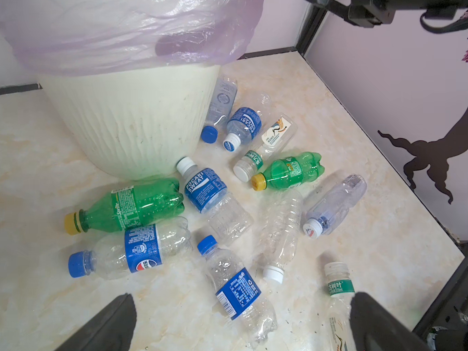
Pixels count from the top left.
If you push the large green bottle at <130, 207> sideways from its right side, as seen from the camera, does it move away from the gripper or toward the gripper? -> away from the gripper
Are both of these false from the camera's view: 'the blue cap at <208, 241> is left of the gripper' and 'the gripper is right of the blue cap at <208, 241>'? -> no
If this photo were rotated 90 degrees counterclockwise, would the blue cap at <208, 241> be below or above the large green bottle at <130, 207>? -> above
